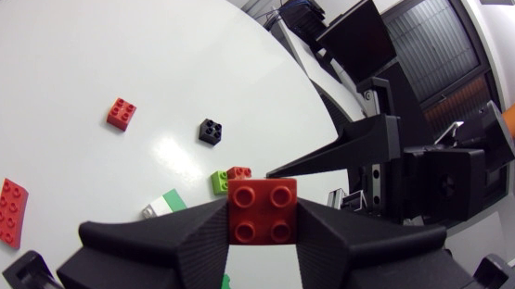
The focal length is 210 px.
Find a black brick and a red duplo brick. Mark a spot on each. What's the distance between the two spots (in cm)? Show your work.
Black brick: pixel (210, 131), depth ≈ 32.5 cm
Red duplo brick: pixel (263, 210), depth ≈ 9.5 cm
Offset across the image ≈ 9.6 cm
Depth offset = 32.5 − 9.5 = 23.0 cm
Straight-line distance = √(offset across the image² + depth offset²) = √(9.6² + 23.0²) = 24.9 cm
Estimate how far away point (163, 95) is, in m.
0.310
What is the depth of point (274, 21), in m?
1.224
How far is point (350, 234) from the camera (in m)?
0.048
